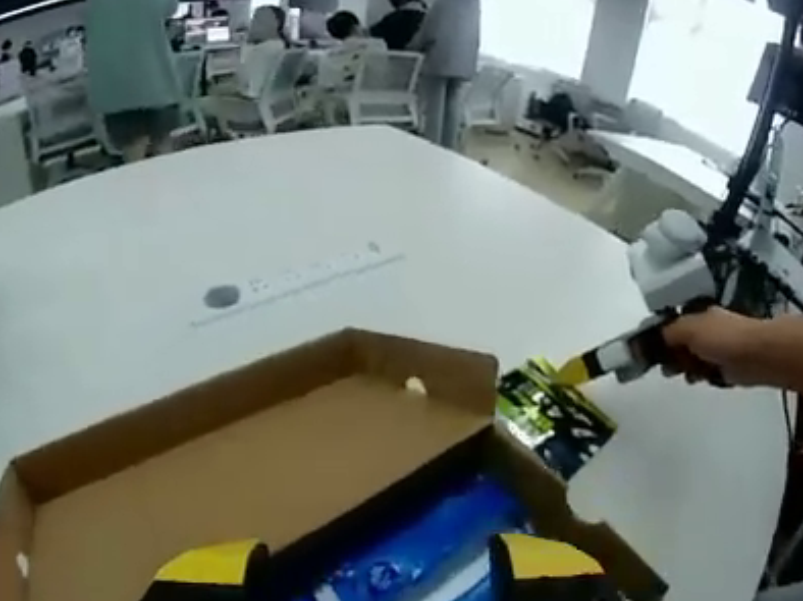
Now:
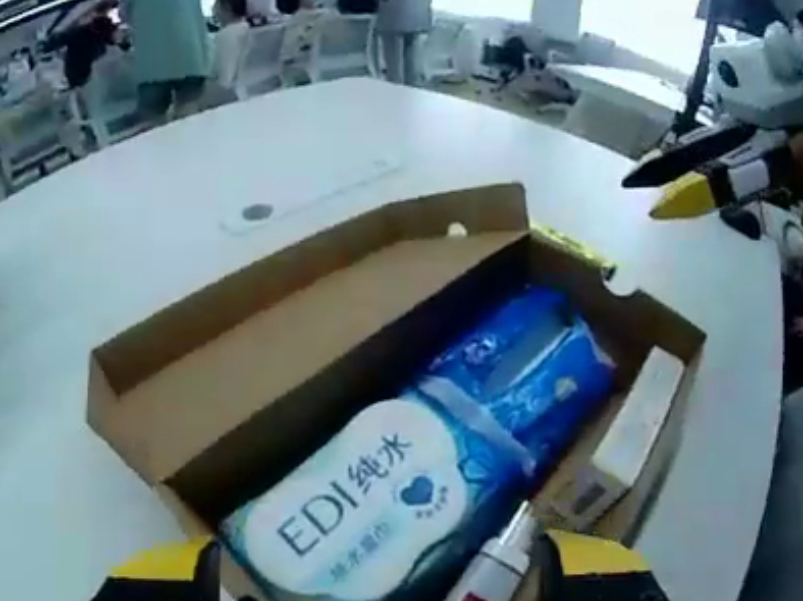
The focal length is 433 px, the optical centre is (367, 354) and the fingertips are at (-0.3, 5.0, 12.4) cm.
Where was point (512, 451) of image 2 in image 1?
out of view
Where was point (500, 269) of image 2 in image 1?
[442, 469]
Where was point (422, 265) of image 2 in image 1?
[353, 445]
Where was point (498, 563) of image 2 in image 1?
out of view
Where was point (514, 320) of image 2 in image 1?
[445, 533]
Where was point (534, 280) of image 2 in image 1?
[489, 471]
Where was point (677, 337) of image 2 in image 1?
[633, 579]
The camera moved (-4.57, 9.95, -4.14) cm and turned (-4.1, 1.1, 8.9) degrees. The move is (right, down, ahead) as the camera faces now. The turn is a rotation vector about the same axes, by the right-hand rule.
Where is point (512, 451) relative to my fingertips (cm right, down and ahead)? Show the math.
Match in image 1: out of view, so can't triangulate
Estimated depth ≈ 21.9 cm
Right of the camera ≈ 7.8 cm
Down from the camera ≈ 5.2 cm
Offset = (right, down, depth) − fingertips = (7.8, 5.2, 21.9) − (-0.3, 5.0, 12.4) = (8.1, 0.2, 9.5) cm
If I closed now, would that point be between the fingertips? no
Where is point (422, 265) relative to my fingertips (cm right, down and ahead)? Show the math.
Match in image 1: (353, 445)
Lens distortion: small
Corrected for the turn = (353, 445) rotated by (4.1, -1.1, -8.9) degrees = (357, 415)
Disparity in y = 415 − 265 = 150 px
Pixels from centre = 415 − 354 = 61 px
Depth = (focal length × move down − pixels from centre × move ahead) / disparity = (433 × 9.95 − 61 × (-4.14)) / 150 = (4308.35 − (-252.54)) / 150 = 4560.89 / 150 = 30.4 cm
Right of the camera ≈ 3.9 cm
Down from the camera ≈ -6.4 cm
Offset = (right, down, depth) − fingertips = (3.9, -6.4, 30.4) − (-0.3, 5.0, 12.4) = (4.2, -11.4, 18.0) cm
If I closed now, would that point be between the fingertips? no
